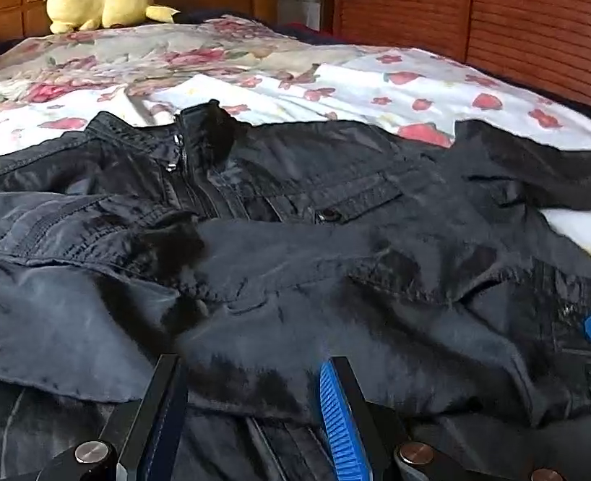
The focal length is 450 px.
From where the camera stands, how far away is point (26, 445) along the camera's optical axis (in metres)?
0.130

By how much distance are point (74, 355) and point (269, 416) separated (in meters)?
0.081

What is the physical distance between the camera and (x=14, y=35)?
124.1cm

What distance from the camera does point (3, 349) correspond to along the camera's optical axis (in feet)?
0.514

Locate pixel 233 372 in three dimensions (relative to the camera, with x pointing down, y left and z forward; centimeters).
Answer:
(5.1, 2.4, 17.0)

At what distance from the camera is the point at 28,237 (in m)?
0.213

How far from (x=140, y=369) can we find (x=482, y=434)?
13.5 centimetres

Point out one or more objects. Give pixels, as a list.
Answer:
- black jacket (257, 226)

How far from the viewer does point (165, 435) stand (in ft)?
0.266

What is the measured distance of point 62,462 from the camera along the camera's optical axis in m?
0.066

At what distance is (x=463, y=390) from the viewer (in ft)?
0.541

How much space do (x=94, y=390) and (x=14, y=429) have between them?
0.118 ft

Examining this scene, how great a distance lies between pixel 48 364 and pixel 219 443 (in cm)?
7.6

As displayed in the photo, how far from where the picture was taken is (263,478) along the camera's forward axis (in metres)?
0.138

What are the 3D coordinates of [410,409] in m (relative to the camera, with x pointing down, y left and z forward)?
(0.065, -0.046, 0.165)
